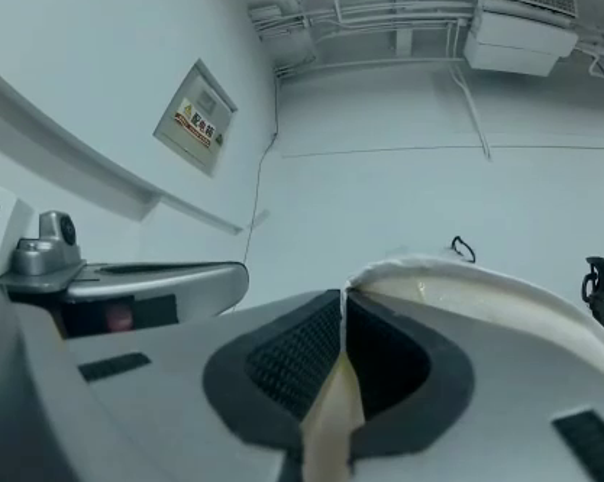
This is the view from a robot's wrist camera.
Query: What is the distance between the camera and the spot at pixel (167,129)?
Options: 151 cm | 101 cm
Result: 101 cm
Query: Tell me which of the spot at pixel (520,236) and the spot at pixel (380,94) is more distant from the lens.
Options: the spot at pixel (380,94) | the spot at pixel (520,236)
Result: the spot at pixel (380,94)
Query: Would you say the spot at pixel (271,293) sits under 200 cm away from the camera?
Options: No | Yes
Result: Yes
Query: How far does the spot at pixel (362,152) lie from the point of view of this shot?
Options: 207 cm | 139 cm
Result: 139 cm
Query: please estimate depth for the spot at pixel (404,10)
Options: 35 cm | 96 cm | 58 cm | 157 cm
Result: 96 cm
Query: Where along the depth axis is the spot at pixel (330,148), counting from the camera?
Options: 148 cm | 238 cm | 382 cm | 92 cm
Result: 148 cm
